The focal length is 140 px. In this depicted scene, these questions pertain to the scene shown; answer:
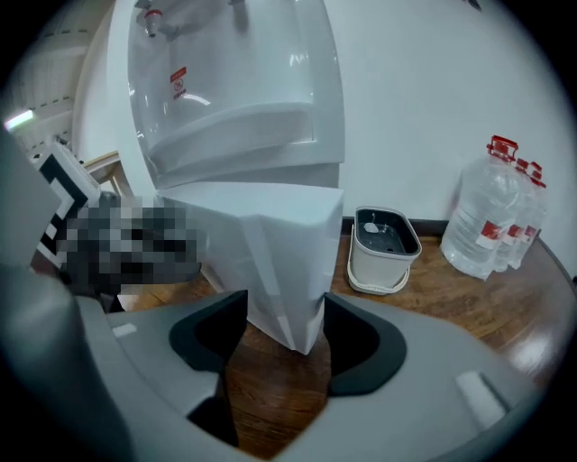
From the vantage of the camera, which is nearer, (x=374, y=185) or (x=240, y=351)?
(x=240, y=351)

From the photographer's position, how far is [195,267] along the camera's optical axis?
136 mm

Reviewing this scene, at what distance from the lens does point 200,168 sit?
0.134m

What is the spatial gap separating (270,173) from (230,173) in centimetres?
4.5

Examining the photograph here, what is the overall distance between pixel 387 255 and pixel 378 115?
1.456 ft

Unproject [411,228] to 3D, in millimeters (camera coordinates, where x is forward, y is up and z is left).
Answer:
(299, -1, -340)

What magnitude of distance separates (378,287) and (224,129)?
440 mm

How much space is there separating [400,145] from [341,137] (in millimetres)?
475

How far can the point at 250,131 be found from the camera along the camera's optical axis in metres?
0.101

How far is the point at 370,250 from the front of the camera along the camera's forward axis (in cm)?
26.5

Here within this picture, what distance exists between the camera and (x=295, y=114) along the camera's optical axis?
3.67 inches

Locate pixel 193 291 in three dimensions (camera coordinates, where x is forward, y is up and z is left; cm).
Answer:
(40.6, -22.7, 34.3)

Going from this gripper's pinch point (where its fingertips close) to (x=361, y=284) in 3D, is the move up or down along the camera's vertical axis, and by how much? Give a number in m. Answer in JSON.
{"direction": "down", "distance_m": 0.101}

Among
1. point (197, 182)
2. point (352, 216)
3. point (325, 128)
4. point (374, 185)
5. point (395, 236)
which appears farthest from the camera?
point (352, 216)

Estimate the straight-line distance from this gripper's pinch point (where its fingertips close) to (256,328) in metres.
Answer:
0.314

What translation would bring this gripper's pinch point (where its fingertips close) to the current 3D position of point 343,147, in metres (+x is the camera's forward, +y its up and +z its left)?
(0.001, 0.126, -0.057)

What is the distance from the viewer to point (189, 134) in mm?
95

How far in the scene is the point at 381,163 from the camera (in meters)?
0.400

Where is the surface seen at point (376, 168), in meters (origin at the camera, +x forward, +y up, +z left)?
(0.413, 0.215, -0.315)

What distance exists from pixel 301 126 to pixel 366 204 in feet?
1.602

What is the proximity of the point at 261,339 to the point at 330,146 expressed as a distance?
0.420 metres

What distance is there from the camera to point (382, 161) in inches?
15.60

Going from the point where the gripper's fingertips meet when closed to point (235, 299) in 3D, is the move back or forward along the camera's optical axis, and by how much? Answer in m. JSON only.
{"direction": "back", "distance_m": 0.033}

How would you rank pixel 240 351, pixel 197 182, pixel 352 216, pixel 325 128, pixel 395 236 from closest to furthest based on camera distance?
pixel 325 128 → pixel 197 182 → pixel 240 351 → pixel 395 236 → pixel 352 216

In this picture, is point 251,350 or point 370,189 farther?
point 370,189

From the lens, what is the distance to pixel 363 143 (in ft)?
1.248
